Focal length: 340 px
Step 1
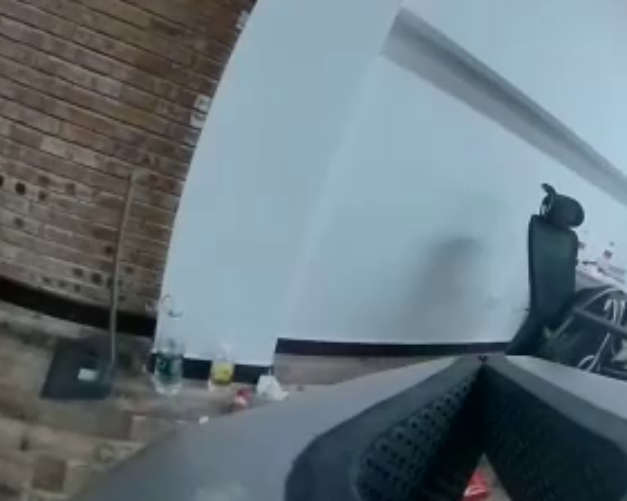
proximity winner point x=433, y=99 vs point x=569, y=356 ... point x=569, y=356
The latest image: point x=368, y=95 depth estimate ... 125 cm
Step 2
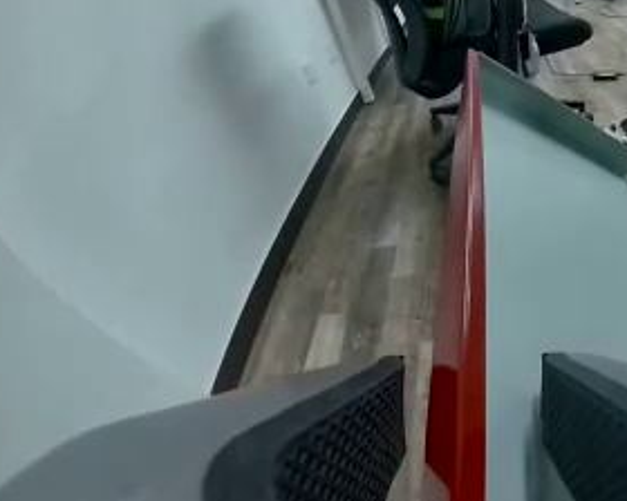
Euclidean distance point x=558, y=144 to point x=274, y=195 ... 108 cm
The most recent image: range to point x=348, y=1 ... 158 cm
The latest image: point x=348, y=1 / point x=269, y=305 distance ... 157 cm
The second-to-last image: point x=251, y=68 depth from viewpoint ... 98 cm
